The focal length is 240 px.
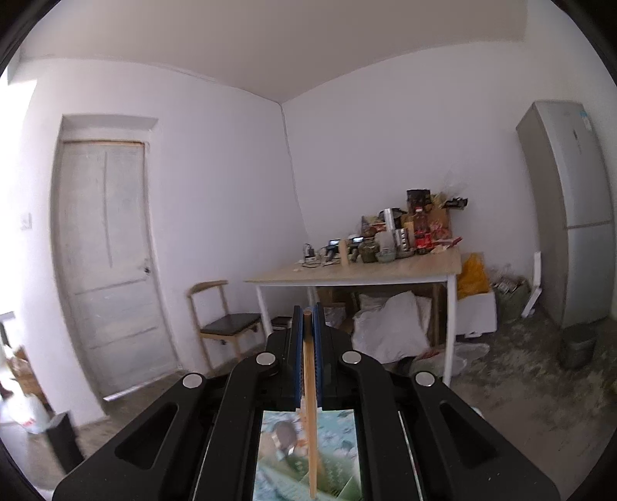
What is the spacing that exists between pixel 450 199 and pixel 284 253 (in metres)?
1.691

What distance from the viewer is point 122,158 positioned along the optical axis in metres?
1.351

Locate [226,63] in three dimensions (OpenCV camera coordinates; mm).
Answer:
(-780, -1890, 1684)

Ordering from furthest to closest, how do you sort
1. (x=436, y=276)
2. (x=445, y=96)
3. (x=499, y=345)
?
(x=445, y=96)
(x=499, y=345)
(x=436, y=276)

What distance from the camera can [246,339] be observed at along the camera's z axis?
1949mm

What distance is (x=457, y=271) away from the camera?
0.761 meters

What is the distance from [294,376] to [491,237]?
218.8 centimetres

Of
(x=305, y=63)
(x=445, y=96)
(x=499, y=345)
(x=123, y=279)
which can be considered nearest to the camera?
(x=499, y=345)

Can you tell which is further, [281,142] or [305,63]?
[281,142]

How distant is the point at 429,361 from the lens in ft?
3.476

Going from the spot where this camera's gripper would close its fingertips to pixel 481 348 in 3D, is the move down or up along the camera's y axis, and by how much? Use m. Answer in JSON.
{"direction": "down", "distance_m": 0.496}

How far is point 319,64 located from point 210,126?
135.4 centimetres

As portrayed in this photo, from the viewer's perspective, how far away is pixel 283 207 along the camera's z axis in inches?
100.16

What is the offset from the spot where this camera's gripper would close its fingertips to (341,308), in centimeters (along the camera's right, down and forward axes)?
(24.9, 33.2, 145.1)

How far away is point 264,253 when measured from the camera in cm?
225.0

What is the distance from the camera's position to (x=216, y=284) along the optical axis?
5.690 ft

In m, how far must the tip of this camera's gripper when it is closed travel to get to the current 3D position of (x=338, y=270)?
1.149

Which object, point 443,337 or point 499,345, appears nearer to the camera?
point 499,345

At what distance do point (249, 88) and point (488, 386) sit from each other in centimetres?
340.0

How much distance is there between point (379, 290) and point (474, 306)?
0.782 meters

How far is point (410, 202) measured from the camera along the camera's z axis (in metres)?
1.656

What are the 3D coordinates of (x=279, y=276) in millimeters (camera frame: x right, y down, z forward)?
(-153, 133, 1390)

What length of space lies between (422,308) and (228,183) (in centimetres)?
187.0

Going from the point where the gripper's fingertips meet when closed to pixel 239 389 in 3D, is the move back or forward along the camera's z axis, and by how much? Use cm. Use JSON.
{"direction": "back", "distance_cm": 6.7}

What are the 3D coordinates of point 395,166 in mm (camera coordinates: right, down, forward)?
(848, -828, 2008)

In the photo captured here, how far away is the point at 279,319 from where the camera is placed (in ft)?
6.939

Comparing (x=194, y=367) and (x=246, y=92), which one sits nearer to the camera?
(x=194, y=367)
